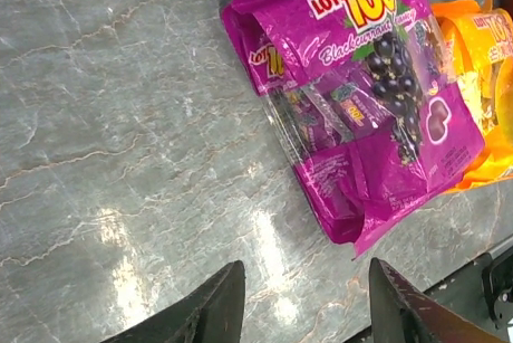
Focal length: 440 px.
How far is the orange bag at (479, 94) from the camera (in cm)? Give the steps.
Actual size ≈ 14.9 cm
Edges: (458, 0), (498, 180)
Size in pixels = √((498 − 458)² + (180 − 0)²) = 184 px
Distance = focal length × actual size ÷ size in pixels = 440 × 14.9 ÷ 184 = 35.6 cm
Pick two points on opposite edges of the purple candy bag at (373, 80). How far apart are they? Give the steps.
Actual size ≈ 12.8 cm
Edges: (277, 128), (442, 47)
Size in pixels = √((442 − 277)² + (128 − 47)²) = 184 px
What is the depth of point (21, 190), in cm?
19.0
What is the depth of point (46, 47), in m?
0.20
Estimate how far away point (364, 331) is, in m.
0.34
